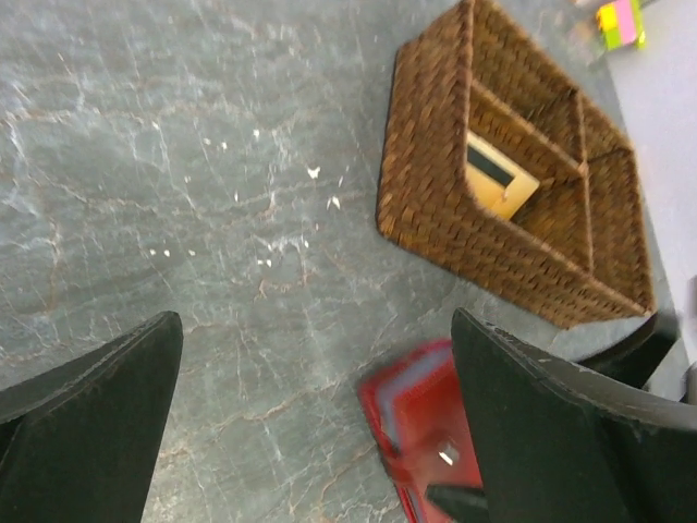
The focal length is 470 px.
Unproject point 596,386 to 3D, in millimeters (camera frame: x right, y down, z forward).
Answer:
(45, 23, 88)

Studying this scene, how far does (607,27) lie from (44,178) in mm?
830

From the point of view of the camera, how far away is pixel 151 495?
209 mm

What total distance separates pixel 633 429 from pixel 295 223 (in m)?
0.247

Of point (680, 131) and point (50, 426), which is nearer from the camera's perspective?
point (50, 426)

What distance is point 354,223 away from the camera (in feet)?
1.079

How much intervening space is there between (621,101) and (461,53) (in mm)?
585

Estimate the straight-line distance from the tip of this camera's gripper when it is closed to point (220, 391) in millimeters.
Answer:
119

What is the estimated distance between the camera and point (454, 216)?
12.02 inches

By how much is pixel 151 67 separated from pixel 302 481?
0.247m

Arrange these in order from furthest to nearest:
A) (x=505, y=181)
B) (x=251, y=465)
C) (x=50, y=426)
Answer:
(x=505, y=181) > (x=251, y=465) > (x=50, y=426)

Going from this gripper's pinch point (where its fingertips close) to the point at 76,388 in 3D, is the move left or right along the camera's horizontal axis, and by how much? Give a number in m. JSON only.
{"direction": "left", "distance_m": 0.039}

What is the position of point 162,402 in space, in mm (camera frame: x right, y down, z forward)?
(-51, 39, 126)

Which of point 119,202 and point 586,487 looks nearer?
point 586,487

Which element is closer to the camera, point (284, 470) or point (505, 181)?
point (284, 470)

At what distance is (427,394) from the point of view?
0.909 ft

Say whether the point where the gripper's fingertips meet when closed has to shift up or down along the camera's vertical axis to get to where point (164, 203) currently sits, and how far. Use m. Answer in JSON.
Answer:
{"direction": "up", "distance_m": 0.050}

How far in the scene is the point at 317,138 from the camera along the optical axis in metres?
0.326

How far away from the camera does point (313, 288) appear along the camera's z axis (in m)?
0.294

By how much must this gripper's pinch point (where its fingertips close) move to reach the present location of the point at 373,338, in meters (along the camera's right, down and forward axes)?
(0.026, 0.032, 0.166)

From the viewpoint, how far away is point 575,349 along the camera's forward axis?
477 millimetres

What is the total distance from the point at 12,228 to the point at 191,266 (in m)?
0.082

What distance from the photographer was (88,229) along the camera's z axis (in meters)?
0.219

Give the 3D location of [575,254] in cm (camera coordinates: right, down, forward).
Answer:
(17.6, -0.6, 37.6)

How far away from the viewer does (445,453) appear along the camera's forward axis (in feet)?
0.927

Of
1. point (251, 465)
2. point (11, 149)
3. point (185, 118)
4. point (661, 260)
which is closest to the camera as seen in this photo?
point (11, 149)

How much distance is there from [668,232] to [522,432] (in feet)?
2.488
